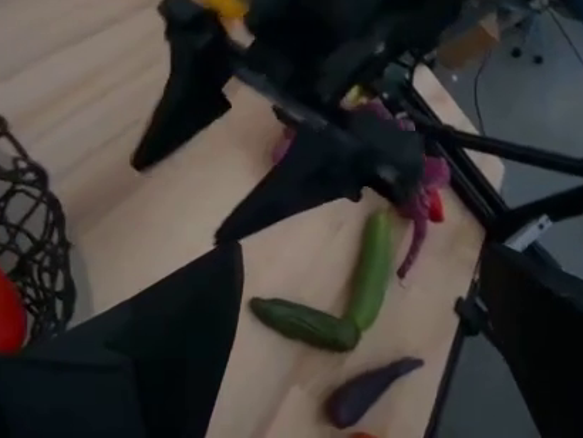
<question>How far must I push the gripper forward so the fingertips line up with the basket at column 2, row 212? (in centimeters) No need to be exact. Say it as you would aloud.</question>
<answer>twenty centimetres</answer>
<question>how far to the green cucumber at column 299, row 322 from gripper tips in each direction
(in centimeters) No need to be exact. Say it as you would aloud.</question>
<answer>left: four centimetres, down: twenty-four centimetres and forward: thirty centimetres</answer>
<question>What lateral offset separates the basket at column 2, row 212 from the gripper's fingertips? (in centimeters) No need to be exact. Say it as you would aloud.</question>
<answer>left: twenty-four centimetres</answer>
